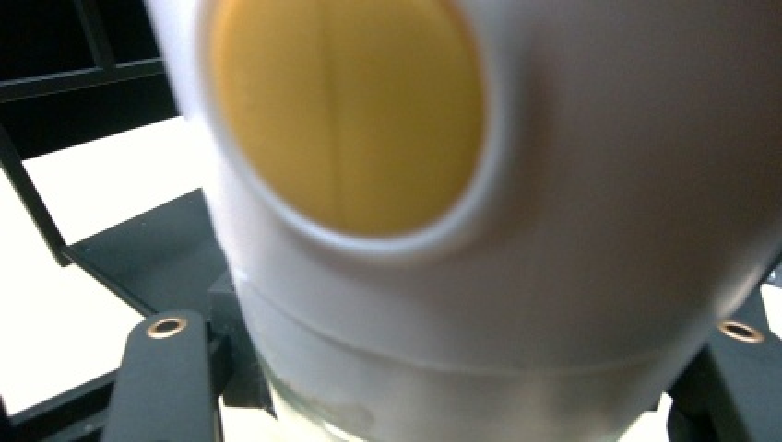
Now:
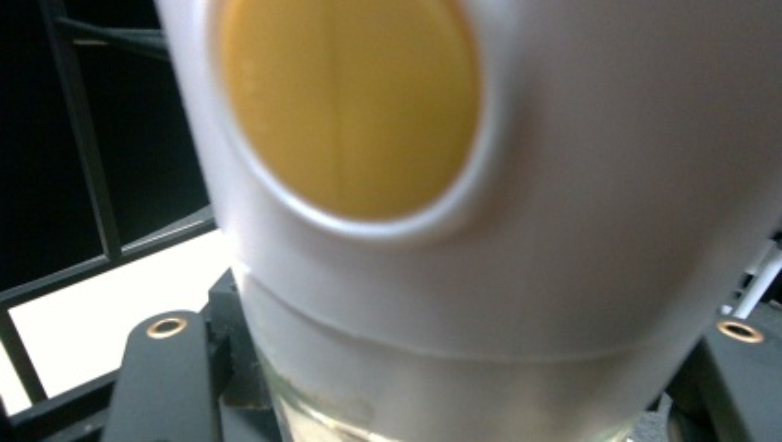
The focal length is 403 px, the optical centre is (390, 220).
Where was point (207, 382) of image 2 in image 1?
on the gripper
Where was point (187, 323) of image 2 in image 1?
on the gripper
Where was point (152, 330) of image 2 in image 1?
on the gripper
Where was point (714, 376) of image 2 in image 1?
on the gripper
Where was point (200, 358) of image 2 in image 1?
on the gripper
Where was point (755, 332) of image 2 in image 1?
on the gripper
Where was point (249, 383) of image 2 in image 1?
on the gripper
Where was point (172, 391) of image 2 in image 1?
on the gripper
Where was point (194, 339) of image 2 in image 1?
on the gripper
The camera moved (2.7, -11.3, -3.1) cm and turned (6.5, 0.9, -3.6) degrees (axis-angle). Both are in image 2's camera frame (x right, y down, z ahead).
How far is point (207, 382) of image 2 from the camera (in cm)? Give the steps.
In image 1: it moves with the camera, so can't triangulate
Depth by eye ≈ 6.2 cm
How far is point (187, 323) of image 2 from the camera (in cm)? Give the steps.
In image 1: it moves with the camera, so can't triangulate
Depth by eye ≈ 7.4 cm
